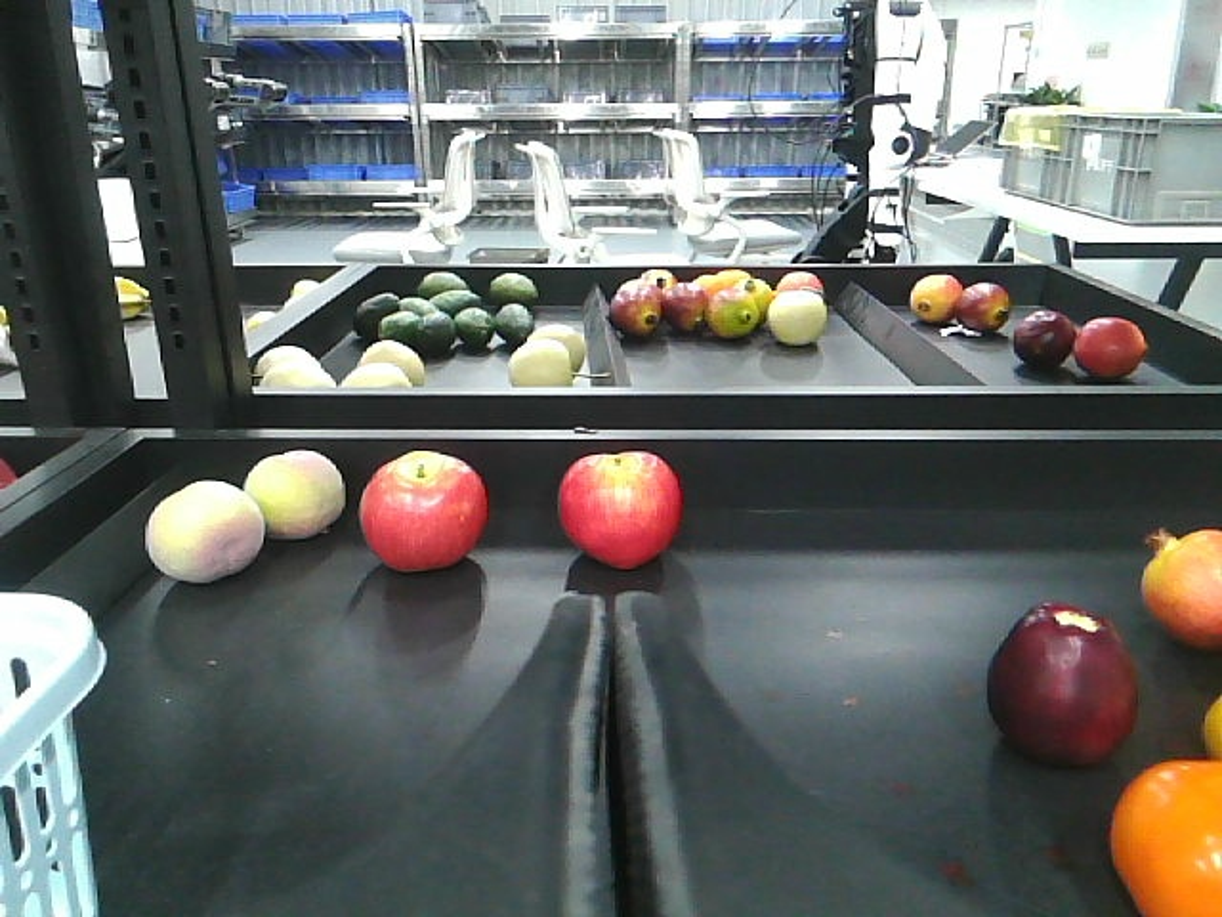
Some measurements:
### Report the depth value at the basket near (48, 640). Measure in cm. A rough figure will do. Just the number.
40

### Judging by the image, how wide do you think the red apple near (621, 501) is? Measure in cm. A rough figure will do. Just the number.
9

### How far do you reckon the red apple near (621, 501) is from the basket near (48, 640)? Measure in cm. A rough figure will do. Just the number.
41

